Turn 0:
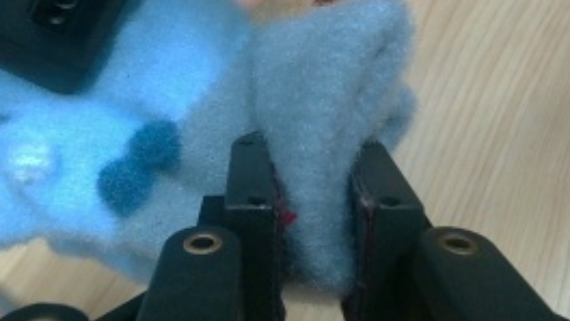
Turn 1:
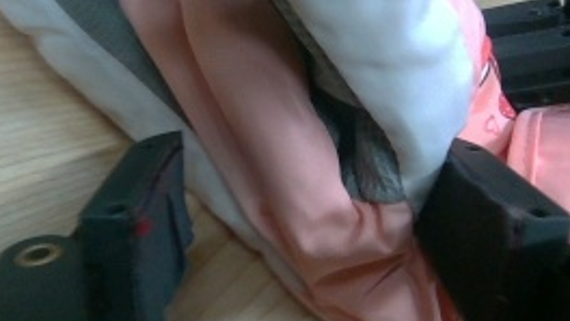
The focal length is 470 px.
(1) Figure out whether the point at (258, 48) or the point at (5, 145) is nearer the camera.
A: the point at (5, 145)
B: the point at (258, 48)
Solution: B
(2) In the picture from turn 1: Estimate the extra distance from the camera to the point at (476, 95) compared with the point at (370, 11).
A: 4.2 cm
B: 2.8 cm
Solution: B
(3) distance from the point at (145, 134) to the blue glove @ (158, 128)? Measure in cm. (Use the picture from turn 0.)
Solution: 0.6 cm
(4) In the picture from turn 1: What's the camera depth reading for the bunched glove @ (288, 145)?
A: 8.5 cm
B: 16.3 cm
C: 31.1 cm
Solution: A
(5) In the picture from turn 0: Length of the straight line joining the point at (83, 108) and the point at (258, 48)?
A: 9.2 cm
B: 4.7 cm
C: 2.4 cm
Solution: B
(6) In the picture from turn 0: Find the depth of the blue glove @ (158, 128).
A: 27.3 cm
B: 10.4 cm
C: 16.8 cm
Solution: B
